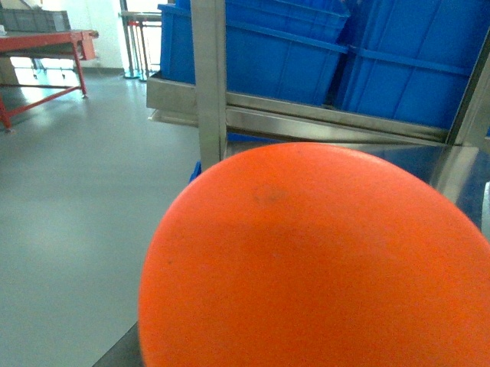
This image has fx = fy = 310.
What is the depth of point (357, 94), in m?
0.778
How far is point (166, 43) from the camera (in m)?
0.748
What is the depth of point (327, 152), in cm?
8.4
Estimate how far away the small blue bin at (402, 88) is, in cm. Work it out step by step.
Real size ≈ 15.1 cm
Opposite edges: (397, 119), (408, 58)
Size in the image = √((408 − 397)² + (119 − 58)²) = 62 px
Distance from the camera = focal length × real size / size in the image = 310 × 15.1 / 62 = 75.5 cm
